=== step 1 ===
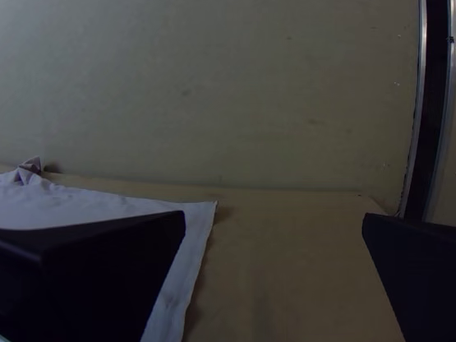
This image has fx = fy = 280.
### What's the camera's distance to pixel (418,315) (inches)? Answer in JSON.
{"answer_in": 2.3}

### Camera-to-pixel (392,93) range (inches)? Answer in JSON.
{"answer_in": 19.7}

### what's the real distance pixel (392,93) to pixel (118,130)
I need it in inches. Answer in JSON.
{"answer_in": 23.3}

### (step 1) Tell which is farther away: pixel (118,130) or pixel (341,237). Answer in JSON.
{"answer": "pixel (118,130)"}

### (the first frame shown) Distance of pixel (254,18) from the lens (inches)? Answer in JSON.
{"answer_in": 19.3}

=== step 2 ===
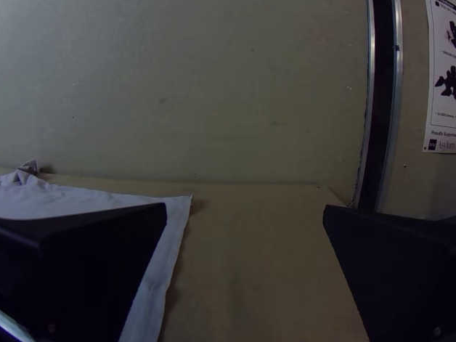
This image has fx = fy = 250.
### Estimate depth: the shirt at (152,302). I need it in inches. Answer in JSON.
{"answer_in": 8.9}

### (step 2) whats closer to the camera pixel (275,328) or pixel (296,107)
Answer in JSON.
{"answer": "pixel (275,328)"}

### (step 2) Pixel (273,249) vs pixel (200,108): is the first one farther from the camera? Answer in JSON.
{"answer": false}

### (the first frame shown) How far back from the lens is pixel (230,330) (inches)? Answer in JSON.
{"answer_in": 8.9}

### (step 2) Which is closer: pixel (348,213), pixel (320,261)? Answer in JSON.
{"answer": "pixel (348,213)"}

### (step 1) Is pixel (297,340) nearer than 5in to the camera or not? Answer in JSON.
{"answer": false}

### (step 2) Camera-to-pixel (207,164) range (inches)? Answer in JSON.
{"answer_in": 22.5}

